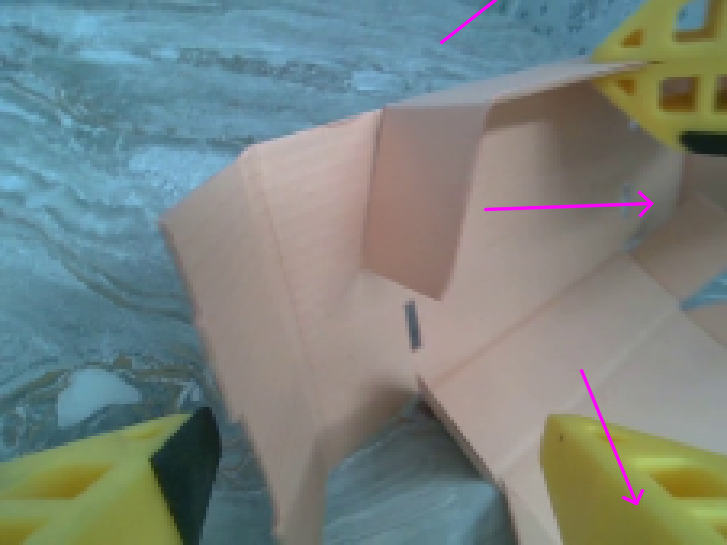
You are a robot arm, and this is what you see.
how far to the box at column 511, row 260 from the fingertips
109 millimetres
